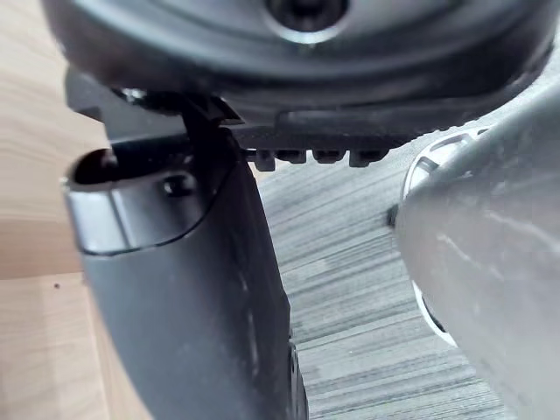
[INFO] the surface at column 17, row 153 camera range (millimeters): 296
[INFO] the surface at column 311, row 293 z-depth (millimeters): 656
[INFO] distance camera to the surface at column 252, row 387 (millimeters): 68
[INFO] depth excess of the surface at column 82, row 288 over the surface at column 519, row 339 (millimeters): 587
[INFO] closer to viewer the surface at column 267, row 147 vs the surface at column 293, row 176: surface at column 267, row 147
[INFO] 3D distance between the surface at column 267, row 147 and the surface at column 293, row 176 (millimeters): 627
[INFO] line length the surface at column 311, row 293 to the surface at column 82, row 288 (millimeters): 594
